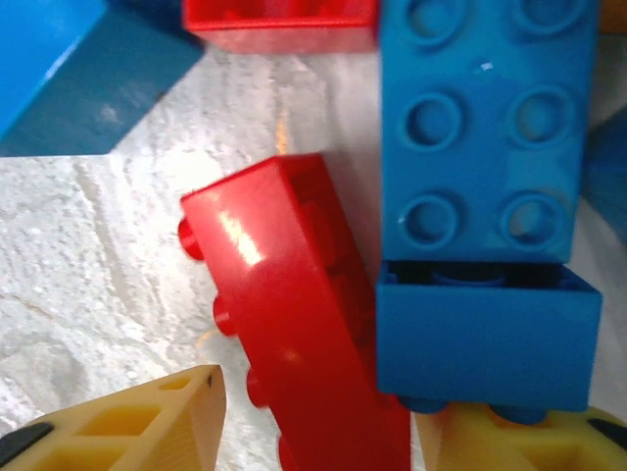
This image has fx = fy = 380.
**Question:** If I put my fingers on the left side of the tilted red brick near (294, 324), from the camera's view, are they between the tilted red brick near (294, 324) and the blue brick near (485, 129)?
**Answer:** no

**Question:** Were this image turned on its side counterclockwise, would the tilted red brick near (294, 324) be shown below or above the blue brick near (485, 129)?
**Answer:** below

